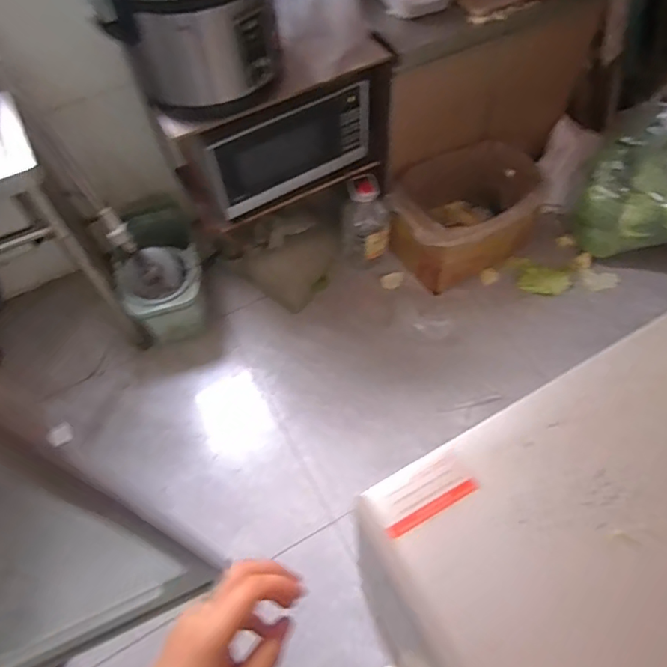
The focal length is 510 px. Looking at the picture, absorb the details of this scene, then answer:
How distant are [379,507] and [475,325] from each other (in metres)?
1.310

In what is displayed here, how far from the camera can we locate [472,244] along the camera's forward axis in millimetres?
1702

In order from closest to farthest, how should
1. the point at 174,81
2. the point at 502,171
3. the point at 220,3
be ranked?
the point at 220,3
the point at 174,81
the point at 502,171

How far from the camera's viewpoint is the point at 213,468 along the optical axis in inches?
64.00

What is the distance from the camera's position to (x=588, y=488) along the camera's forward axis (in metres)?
0.607

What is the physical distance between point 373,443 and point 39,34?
150.5cm

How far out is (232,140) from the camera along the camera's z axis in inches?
52.55

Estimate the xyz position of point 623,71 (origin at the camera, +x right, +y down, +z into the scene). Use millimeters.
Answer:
(1134, -1021, 1955)

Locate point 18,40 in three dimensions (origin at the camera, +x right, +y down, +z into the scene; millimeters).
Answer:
(-847, -789, 1402)

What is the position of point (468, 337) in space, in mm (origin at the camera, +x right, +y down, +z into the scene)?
(474, 13, 1784)

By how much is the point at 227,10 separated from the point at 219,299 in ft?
3.346

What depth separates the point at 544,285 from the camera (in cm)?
188.3

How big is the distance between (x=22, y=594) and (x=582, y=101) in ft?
8.067

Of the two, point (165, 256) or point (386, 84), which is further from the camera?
point (165, 256)

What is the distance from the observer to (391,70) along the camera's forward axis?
142.5 cm

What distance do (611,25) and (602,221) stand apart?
0.696m

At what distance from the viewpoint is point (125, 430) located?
67.25 inches

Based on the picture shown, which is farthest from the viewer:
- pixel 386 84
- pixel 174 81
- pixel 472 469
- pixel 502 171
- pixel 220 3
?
pixel 502 171

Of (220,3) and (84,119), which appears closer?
(220,3)

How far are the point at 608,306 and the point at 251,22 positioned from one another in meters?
1.483

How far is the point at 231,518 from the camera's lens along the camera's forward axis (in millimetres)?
1534

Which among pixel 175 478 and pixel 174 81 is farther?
pixel 175 478

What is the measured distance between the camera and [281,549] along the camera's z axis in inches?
56.55
